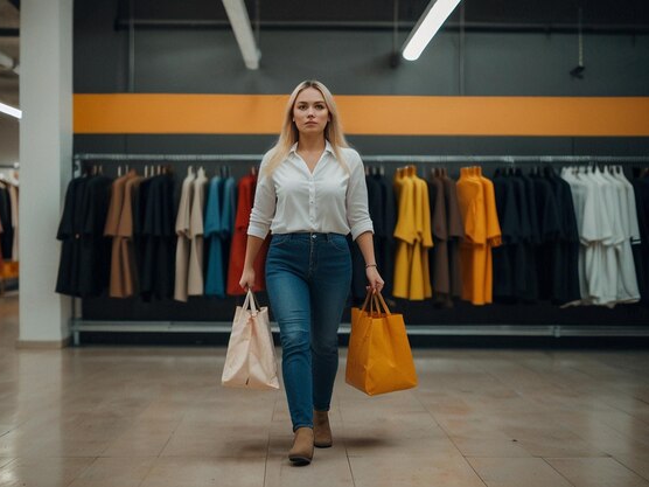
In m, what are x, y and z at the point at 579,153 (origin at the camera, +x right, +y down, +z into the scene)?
(2.42, -0.85, 6.85)

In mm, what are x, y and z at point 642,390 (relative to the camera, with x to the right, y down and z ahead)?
(2090, 967, 4745)

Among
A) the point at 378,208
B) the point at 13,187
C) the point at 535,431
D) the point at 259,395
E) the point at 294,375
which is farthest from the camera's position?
the point at 13,187

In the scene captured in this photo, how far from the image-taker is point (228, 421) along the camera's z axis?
3.76 m

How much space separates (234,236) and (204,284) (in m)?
0.53

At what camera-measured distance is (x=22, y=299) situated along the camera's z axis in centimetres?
631

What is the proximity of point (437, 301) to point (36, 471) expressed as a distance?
4.01m

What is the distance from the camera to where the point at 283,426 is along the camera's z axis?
3.66 meters

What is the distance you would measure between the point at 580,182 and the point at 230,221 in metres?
3.07

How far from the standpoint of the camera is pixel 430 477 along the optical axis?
9.21ft

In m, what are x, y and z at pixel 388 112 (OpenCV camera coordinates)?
(0.60, -1.24, 6.79)

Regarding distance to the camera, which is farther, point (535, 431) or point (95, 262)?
point (95, 262)

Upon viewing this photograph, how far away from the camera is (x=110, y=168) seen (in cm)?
681

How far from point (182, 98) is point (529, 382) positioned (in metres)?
4.04

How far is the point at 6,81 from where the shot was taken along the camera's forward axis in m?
13.5

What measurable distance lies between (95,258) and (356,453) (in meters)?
3.79

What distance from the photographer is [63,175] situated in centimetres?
642

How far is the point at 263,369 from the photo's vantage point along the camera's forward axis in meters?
3.05

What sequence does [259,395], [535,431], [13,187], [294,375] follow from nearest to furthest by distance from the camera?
[294,375]
[535,431]
[259,395]
[13,187]

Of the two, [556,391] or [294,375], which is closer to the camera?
[294,375]

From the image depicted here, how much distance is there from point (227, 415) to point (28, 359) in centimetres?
264

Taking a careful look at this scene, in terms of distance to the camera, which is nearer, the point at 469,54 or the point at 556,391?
the point at 556,391

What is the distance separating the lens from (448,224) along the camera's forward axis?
6145 millimetres
